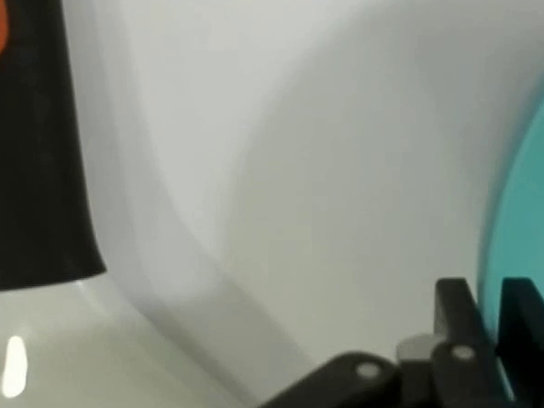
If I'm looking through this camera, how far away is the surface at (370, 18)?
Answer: Approx. 8.0 inches
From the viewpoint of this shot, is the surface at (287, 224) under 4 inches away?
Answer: Nope
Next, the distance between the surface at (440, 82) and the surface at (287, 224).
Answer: Approx. 2.6 inches
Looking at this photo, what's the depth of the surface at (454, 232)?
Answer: Approx. 8.5 inches
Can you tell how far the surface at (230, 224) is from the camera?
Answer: Approx. 8.5 inches
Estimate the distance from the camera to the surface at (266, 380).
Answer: Approx. 8.8 inches
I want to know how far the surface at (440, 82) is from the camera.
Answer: Approx. 8.1 inches
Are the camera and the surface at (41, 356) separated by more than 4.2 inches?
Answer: Yep
